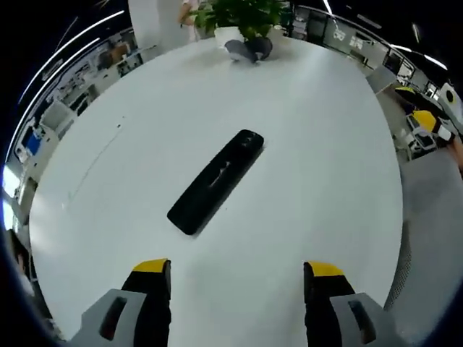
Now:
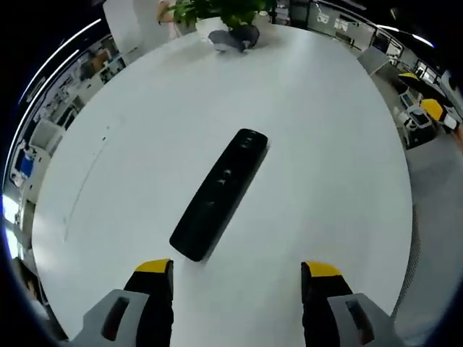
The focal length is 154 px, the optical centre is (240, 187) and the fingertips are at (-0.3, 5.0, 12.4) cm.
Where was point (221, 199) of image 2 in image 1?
[219, 184]
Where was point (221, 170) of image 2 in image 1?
[221, 161]
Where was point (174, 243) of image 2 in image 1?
[172, 217]
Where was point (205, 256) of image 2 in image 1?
[197, 233]
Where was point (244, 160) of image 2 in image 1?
[242, 155]
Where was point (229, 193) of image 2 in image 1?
[225, 182]
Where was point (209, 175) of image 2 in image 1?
[209, 165]
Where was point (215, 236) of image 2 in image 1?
[208, 215]
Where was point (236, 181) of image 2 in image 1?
[232, 172]
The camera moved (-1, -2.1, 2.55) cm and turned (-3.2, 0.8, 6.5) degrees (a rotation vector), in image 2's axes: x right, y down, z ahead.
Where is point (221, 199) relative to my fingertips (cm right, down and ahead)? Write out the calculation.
Same point in image 1: (219, 184)
Lens distortion: small
Corrected for the turn = (219, 184) rotated by (3.2, -0.8, -6.5) degrees = (216, 178)
Shift in y = 178 − 199 = -21 px
Pixels from centre = 178 − 187 = -9 px
Depth = (focal length × move down − pixels from centre × move ahead) / shift = (154 × (-2.1) − (-9) × 2.55) / (-21) = (-323.4 − (-22.95)) / (-21) = -300.45 / (-21) = 14.3 cm
Right of the camera = (x − centre x) × depth / focal length = (221 − 240) × 14.3 / 154 = -1.8 cm
Down from the camera = (y − centre y) × depth / focal length = (199 − 187) × 14.3 / 154 = 1.1 cm
Offset = (right, down, depth) − fingertips = (-1.8, 1.1, 14.3) − (-0.3, 5.0, 12.4) = (-1.5, -3.9, 1.9) cm
Would the fingertips close on that exact spot? no
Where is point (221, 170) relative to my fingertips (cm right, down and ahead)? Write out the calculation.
Same point in image 1: (221, 161)
Lens distortion: small
Corrected for the turn = (221, 161) rotated by (3.2, -0.8, -6.5) degrees = (215, 155)
Shift in y = 155 − 170 = -15 px
Pixels from centre = 155 − 187 = -32 px
Depth = (focal length × move down − pixels from centre × move ahead) / shift = (154 × (-2.1) − (-32) × 2.55) / (-15) = (-323.4 − (-81.6)) / (-15) = -241.8 / (-15) = 16.1 cm
Right of the camera = (x − centre x) × depth / focal length = (221 − 240) × 16.1 / 154 = -2.0 cm
Down from the camera = (y − centre y) × depth / focal length = (170 − 187) × 16.1 / 154 = -1.8 cm
Offset = (right, down, depth) − fingertips = (-2.0, -1.8, 16.1) − (-0.3, 5.0, 12.4) = (-1.7, -6.8, 3.7) cm
Would the fingertips close on that exact spot? no
